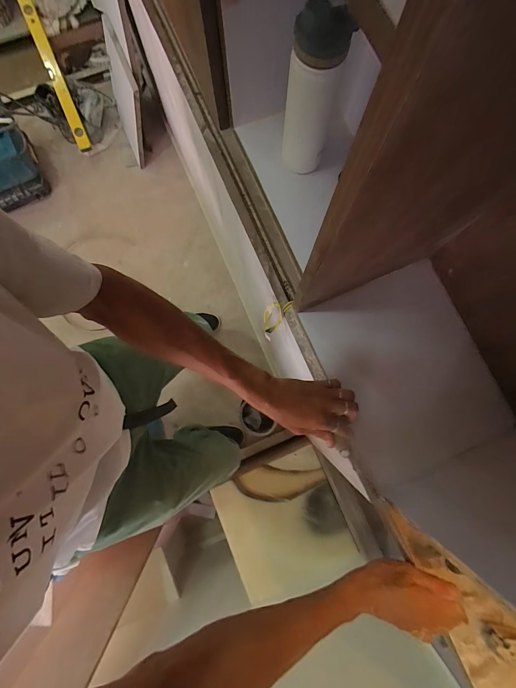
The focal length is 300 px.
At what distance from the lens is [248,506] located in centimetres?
96.0

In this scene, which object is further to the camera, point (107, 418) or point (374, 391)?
point (374, 391)

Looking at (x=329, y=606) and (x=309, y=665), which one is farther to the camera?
(x=309, y=665)

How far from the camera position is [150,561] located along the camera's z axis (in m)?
1.082

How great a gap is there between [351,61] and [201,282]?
41.74 inches

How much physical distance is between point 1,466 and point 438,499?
20.88 inches

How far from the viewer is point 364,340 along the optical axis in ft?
1.653

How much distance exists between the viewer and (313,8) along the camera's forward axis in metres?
0.326

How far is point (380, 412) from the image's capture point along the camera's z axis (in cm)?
51.2

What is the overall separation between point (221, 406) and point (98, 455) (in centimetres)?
83.0

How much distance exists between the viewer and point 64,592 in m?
0.938

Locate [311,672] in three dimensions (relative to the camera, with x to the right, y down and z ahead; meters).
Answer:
(0.110, 0.664, 0.637)

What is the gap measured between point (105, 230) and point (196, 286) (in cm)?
47.2

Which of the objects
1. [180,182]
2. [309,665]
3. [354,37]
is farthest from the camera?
[180,182]

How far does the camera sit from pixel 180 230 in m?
1.306

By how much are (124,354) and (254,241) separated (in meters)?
0.310

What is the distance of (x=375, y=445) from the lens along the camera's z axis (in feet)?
1.661

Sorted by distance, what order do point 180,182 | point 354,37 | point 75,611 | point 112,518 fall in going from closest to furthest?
point 354,37 → point 112,518 → point 75,611 → point 180,182

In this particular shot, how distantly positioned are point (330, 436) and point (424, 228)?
0.969 ft

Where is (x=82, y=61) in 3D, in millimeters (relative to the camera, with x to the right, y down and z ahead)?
(-745, -1203, 1277)

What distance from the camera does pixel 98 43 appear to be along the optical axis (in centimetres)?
121.5

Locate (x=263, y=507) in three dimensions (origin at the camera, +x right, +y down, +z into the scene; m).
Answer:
(0.018, 0.503, 0.960)

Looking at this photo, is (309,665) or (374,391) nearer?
(374,391)
